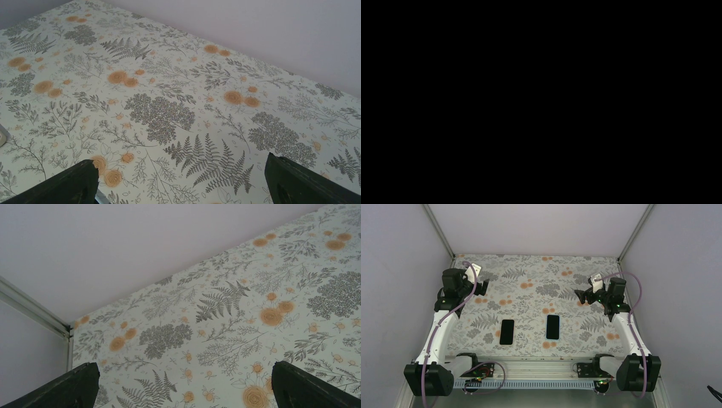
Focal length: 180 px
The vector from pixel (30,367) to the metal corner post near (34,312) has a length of 5.8 inches.
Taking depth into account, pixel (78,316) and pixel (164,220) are 15.0 inches apart.
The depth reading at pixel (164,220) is 17.5 inches.
